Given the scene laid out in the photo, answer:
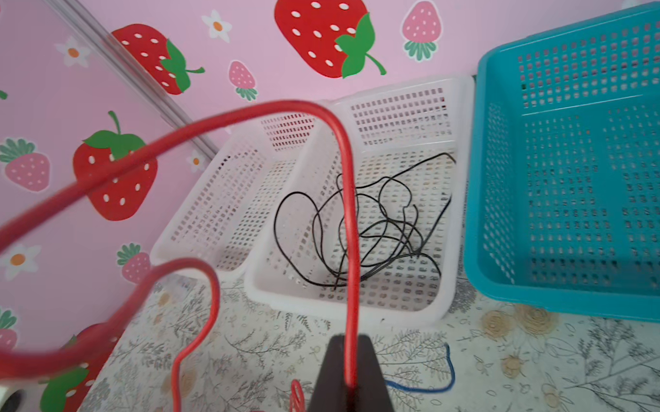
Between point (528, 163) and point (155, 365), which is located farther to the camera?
point (155, 365)

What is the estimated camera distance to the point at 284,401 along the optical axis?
17.25 inches

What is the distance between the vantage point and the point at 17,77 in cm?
62.3

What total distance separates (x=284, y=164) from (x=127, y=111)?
1.278ft

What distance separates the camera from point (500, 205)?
0.364 m

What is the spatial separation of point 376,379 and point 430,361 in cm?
33.0

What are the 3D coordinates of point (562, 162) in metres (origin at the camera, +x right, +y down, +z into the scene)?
(0.304, -0.054, 0.402)

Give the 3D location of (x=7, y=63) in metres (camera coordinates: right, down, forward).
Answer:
(-0.585, -0.245, 0.611)

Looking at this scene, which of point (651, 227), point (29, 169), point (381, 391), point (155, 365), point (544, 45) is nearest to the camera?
point (381, 391)

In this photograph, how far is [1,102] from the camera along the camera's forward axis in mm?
606

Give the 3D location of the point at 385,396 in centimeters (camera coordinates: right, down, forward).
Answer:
(1.2, 3.8, 7.4)

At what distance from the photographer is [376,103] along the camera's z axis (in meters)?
0.538

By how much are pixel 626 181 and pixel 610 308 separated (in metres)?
0.213

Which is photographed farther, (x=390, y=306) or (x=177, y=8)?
(x=177, y=8)

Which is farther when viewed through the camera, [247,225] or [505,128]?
[247,225]

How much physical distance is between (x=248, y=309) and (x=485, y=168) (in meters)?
0.416

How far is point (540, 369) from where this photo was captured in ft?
1.029

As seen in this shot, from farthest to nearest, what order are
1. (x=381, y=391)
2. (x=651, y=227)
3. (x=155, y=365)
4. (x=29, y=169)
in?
(x=29, y=169)
(x=155, y=365)
(x=651, y=227)
(x=381, y=391)

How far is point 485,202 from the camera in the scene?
1.087 ft

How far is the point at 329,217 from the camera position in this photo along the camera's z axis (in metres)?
0.539

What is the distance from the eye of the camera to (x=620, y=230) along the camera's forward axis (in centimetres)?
33.0

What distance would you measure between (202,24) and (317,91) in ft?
0.838

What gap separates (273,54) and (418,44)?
0.952ft
